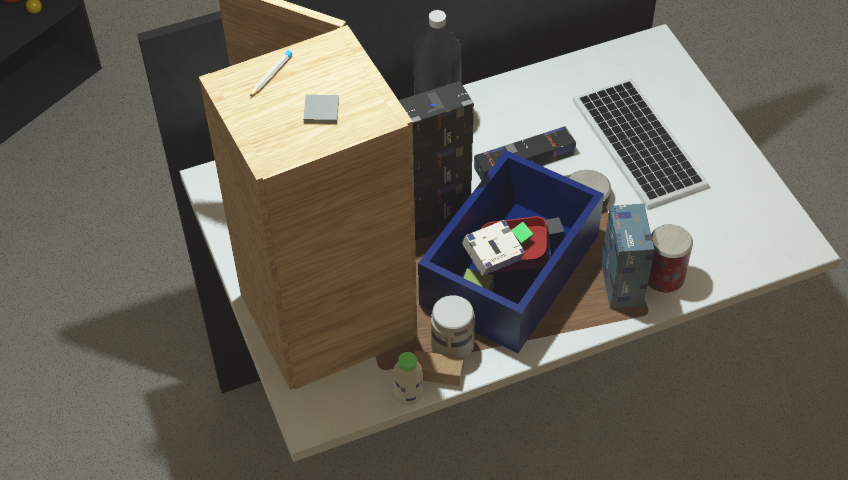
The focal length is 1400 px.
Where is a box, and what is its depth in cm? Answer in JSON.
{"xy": [493, 247], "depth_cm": 240.1}
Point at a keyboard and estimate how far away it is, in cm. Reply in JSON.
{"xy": [640, 143], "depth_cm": 267.9}
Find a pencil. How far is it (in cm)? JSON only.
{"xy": [271, 72], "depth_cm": 205.0}
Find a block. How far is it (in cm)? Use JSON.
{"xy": [522, 233], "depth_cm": 246.5}
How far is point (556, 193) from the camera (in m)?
2.519
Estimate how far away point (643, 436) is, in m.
3.323
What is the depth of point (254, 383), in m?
3.424
